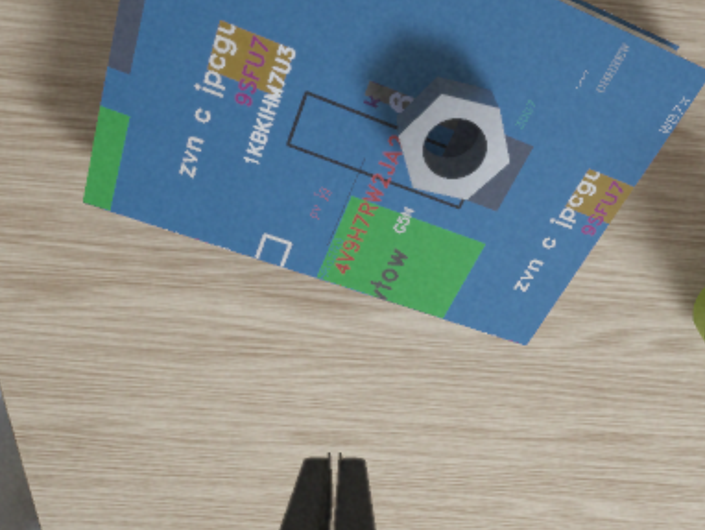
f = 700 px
[request] In three-dimensional space, how far apart are the book at (322, 69) and pixel (71, 239)?
[A] 6.7 centimeters [B] 13.8 centimeters
[reply] [B] 13.8 centimeters
[request] What's the range from the camera to the book at (322, 69)?
[A] 47.2 centimeters [B] 205.6 centimeters [C] 98.5 centimeters [D] 22.6 centimeters
[reply] [D] 22.6 centimeters
[request] Tell me if pixel (320, 303) is beyond 20 centimeters from the camera.
[A] Yes [B] No
[reply] [A] Yes
[request] what is distance of pixel (700, 370) to the camera
[A] 7.9 centimeters [B] 12.8 centimeters [C] 33.2 centimeters [D] 20.6 centimeters
[reply] [C] 33.2 centimeters
[request] Which of these two is further from the camera: pixel (89, 373), the nut at (464, 165)?
[A] the nut at (464, 165) [B] pixel (89, 373)
[reply] [B] pixel (89, 373)
[request] What's the distance between the nut at (464, 165) and pixel (89, 373)?
[A] 21.1 centimeters [B] 34.9 centimeters
[reply] [A] 21.1 centimeters
